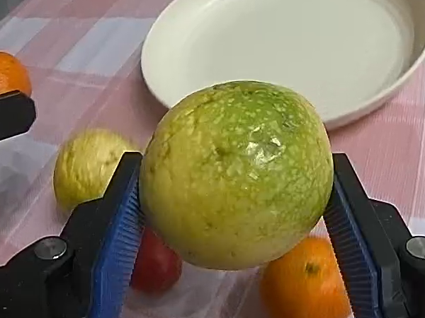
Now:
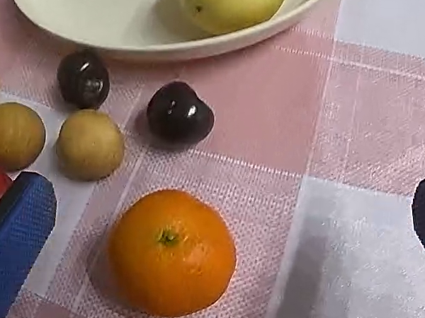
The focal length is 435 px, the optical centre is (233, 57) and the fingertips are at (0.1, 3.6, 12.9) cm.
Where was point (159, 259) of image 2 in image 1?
[305, 284]
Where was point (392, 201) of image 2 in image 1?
out of view
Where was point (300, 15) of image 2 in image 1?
[397, 90]
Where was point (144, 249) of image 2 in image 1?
[293, 278]
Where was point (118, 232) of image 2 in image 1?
[268, 271]
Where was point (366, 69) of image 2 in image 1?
out of view
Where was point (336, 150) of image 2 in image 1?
out of view
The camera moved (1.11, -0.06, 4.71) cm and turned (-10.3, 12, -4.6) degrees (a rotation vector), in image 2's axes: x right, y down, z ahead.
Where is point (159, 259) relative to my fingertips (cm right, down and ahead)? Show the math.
In image 1: (305, 284)
Lens distortion: too large to triangulate
Estimated depth ≈ 12.1 cm
Right of the camera ≈ -2.3 cm
Down from the camera ≈ 6.2 cm
From the fingertips = (right, down, depth) − fingertips = (-2.3, 6.2, 12.1) − (0.1, 3.6, 12.9) = (-2.4, 2.6, -0.8) cm
Would closing now pinch that exact spot? no
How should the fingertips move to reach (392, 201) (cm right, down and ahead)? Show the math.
In image 1: out of view, so can't triangulate
Estimated depth ≈ 16.3 cm
Right of the camera ≈ 6.6 cm
Down from the camera ≈ 5.9 cm
From the fingertips = (right, down, depth) − fingertips = (6.6, 5.9, 16.3) − (0.1, 3.6, 12.9) = (6.5, 2.3, 3.4) cm
Would closing now pinch that exact spot? no
